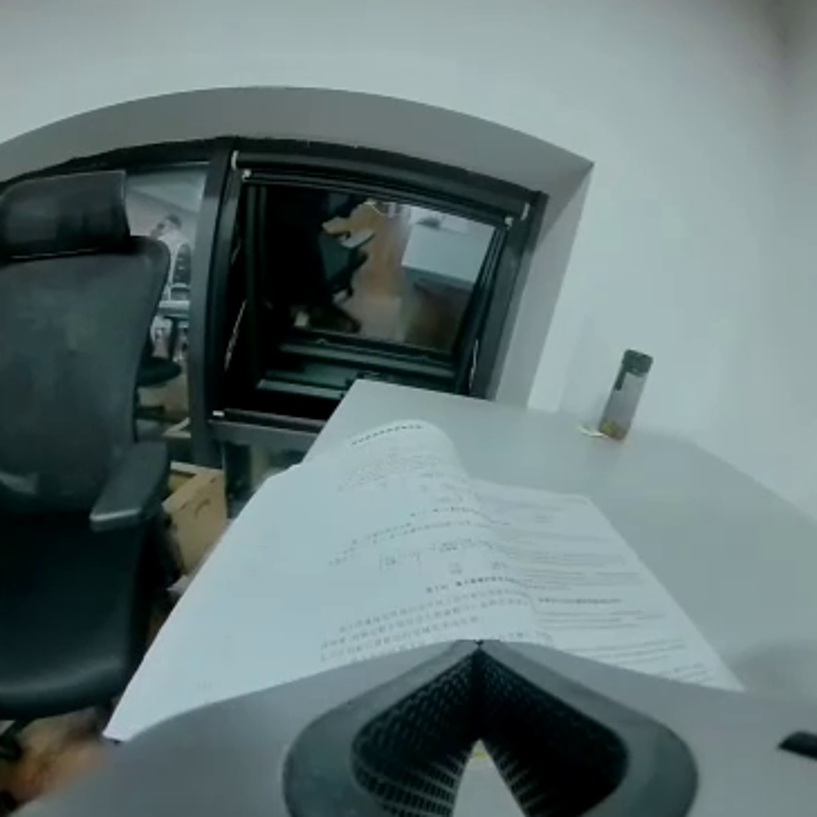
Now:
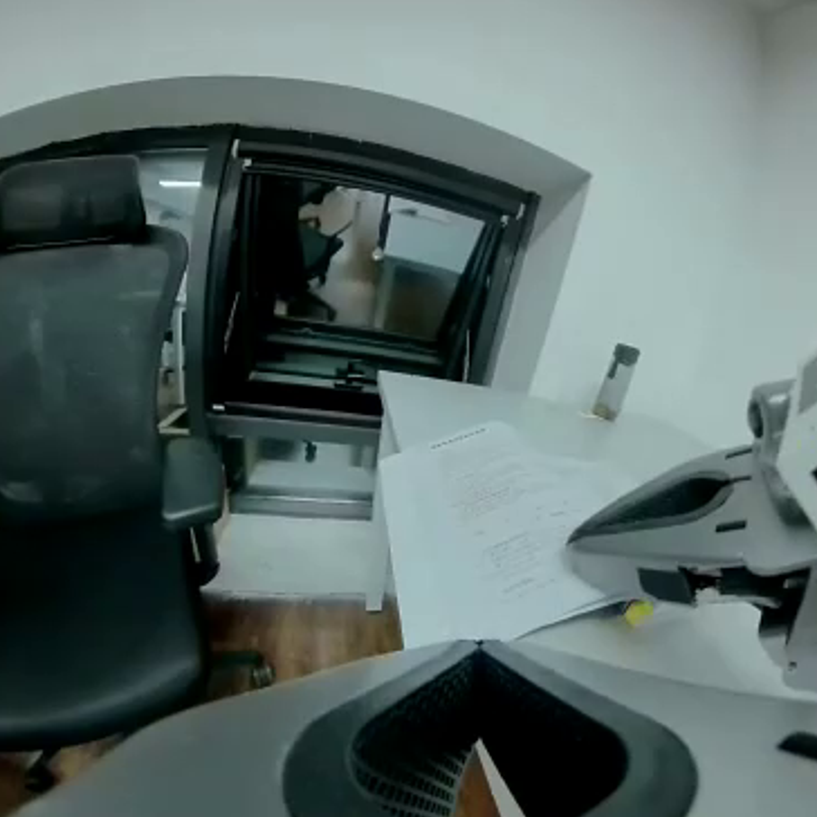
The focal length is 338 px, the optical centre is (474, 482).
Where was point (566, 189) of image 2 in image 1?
[570, 184]
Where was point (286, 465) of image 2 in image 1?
[293, 474]
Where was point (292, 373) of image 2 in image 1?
[304, 383]
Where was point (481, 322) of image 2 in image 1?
[485, 330]
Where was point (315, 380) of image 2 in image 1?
[325, 391]
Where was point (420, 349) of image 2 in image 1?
[436, 362]
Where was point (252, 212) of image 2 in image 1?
[258, 222]
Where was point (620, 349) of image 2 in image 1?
[629, 356]
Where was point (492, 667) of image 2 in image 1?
on the gripper
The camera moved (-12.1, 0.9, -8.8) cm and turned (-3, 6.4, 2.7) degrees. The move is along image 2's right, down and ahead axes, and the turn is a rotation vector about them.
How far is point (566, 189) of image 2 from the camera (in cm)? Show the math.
Same point in image 1: (570, 184)
Lens distortion: too large to triangulate
Estimated depth ≈ 74.9 cm
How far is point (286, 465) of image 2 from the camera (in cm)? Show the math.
Same point in image 1: (293, 474)
Lens distortion: too large to triangulate
Estimated depth ≈ 137.0 cm
